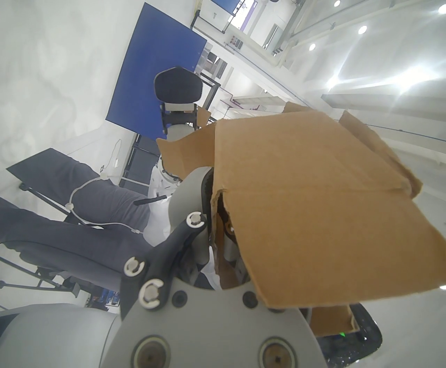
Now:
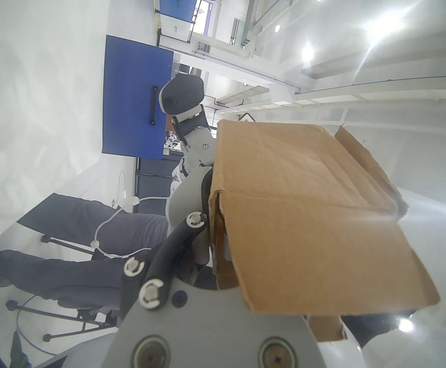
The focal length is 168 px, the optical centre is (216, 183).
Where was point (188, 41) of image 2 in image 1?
[223, 32]
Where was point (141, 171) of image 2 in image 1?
[139, 145]
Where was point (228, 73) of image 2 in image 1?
[252, 75]
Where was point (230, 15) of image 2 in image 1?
[271, 19]
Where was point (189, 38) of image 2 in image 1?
[225, 29]
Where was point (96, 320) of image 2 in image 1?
[53, 280]
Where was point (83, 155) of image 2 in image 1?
[85, 119]
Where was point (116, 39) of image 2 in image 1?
[152, 9]
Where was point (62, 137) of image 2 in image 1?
[68, 96]
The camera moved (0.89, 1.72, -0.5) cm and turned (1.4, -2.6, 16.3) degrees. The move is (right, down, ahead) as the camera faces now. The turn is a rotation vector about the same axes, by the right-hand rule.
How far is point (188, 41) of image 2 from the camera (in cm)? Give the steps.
In image 1: (223, 32)
Lens distortion: too large to triangulate
Depth ~ 527.9 cm
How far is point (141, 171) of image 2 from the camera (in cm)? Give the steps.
In image 1: (139, 145)
Lens distortion: small
Corrected for the turn = (139, 145) rotated by (-1.4, 2.6, -16.3) degrees = (141, 171)
Disparity in x = 141 - 141 = 0 px, too small to triangulate
Depth ~ 514.7 cm
